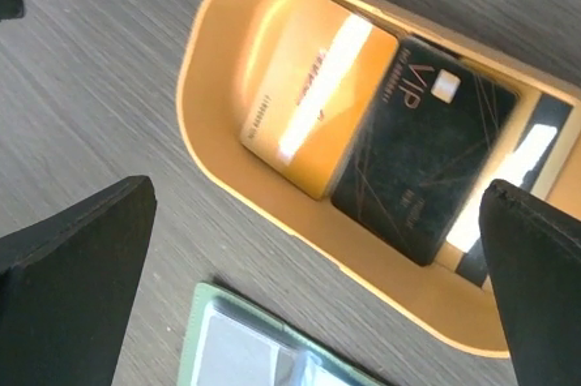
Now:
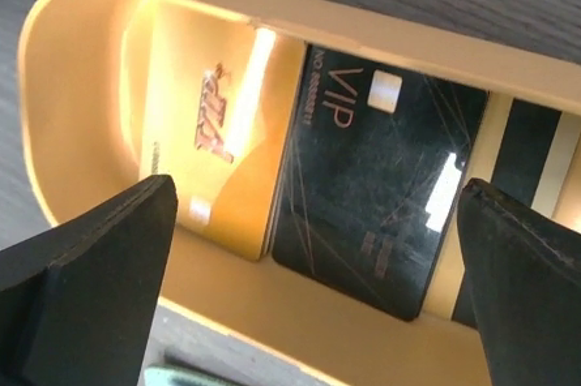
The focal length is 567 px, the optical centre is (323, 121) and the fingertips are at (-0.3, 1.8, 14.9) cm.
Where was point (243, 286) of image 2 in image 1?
[304, 216]
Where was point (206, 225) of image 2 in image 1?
[287, 166]
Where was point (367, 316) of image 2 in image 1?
[392, 256]
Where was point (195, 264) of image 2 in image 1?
[271, 194]
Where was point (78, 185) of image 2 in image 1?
[201, 120]
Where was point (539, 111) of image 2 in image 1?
[552, 117]
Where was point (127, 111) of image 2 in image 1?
[250, 69]
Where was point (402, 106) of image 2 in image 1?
[456, 99]
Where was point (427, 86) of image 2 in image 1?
[476, 87]
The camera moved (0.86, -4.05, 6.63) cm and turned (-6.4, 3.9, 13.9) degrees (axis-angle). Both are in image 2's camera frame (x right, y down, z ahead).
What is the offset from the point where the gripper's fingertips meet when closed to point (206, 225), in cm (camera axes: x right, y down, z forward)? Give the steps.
Match in image 1: (287, 166)
Lens distortion: small
Without the rotation = (287, 166) rotated by (6.4, -3.9, -13.9) degrees = (253, 115)
Parallax in y = 115 - 225 = -110 px
Pixels from centre = 115 - 121 = -6 px
Depth = (focal length * move down - pixels from centre * move ahead) / parallax = (567 * (-4.05) - (-6) * 6.63) / (-110) = (-2296.35 - (-39.78)) / (-110) = -2256.57 / (-110) = 20.5 cm
Right of the camera = (x - centre x) * depth / focal length = (206 - 323) * 20.5 / 567 = -4.2 cm
Down from the camera = (y - centre y) * depth / focal length = (225 - 121) * 20.5 / 567 = 3.8 cm
Offset = (right, down, depth) - fingertips = (-4.2, 3.8, 20.5) - (-0.3, 1.8, 14.9) = (-3.9, 2.0, 5.6) cm
Would the fingertips close on that exact spot? no
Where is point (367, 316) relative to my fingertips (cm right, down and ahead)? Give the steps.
Match in image 1: (392, 256)
Lens distortion: small
Without the rotation = (392, 256) rotated by (6.4, -3.9, -13.9) degrees = (375, 175)
Parallax in y = 175 - 316 = -141 px
Pixels from centre = 175 - 121 = 54 px
Depth = (focal length * move down - pixels from centre * move ahead) / parallax = (567 * (-4.05) - 54 * 6.63) / (-141) = (-2296.35 - 358.02) / (-141) = -2654.37 / (-141) = 18.8 cm
Right of the camera = (x - centre x) * depth / focal length = (367 - 323) * 18.8 / 567 = 1.5 cm
Down from the camera = (y - centre y) * depth / focal length = (316 - 121) * 18.8 / 567 = 6.5 cm
Offset = (right, down, depth) - fingertips = (1.5, 6.5, 18.8) - (-0.3, 1.8, 14.9) = (1.8, 4.7, 3.9) cm
Would the fingertips close on that exact spot? no
